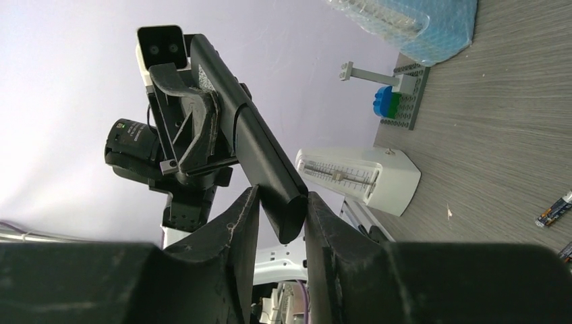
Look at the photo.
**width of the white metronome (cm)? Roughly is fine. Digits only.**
10

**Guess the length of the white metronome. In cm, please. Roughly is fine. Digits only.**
18

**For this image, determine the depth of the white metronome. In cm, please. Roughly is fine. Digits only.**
50

